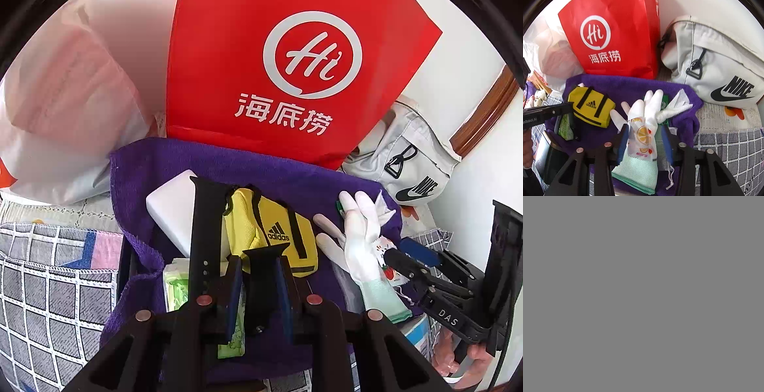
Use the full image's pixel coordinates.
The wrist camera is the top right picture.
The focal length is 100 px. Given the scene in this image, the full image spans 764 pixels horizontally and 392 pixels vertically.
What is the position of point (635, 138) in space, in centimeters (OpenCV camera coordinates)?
(-1.1, 5.1, 11.3)

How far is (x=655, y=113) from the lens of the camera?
0.505 ft

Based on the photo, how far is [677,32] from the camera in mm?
137

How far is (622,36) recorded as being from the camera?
0.493 feet

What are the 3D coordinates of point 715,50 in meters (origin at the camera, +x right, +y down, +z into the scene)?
(0.124, -0.085, 0.117)

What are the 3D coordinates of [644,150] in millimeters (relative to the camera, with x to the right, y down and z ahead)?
(1, 65, 108)

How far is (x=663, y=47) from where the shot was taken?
0.704 ft

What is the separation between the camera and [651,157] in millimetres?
111

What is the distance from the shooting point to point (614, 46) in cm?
16.9

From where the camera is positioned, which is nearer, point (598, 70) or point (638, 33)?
point (638, 33)

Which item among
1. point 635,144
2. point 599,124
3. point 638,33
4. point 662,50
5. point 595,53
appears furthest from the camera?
point 662,50

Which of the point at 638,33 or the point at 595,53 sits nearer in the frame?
the point at 638,33

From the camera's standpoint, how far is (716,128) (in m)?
0.15

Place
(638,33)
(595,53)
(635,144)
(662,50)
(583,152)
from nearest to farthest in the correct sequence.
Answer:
1. (583,152)
2. (635,144)
3. (638,33)
4. (595,53)
5. (662,50)

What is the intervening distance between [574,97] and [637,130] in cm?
15.6

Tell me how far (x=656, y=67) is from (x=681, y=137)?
168 millimetres

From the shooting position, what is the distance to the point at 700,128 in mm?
162

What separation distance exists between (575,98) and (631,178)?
0.19 m

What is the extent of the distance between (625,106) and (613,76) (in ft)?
0.30

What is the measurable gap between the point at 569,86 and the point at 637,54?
23.4 cm

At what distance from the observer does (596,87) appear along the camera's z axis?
24.9 centimetres

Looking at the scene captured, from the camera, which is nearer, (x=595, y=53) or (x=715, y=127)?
(x=715, y=127)
